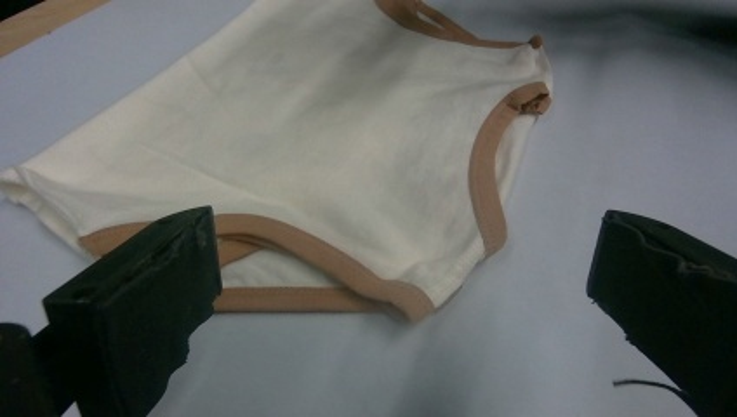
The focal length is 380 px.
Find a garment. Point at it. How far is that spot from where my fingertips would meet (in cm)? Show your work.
Where the fingertips would meet: pixel (400, 233), depth ≈ 11.4 cm
Garment: pixel (305, 146), depth ≈ 20.7 cm
Forward = object depth - fingertip depth = 20.7 - 11.4 = 9.3 cm
Right of the fingertips ≈ -4.4 cm
Down from the fingertips ≈ -4.1 cm
Distance = √(forward² + right² + down²) = √(9.3² + (-4.4)² + (-4.1)²) = 11.1 cm
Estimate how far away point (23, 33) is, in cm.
31.8
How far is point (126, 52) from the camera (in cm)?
26.2
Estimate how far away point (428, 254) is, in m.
0.168
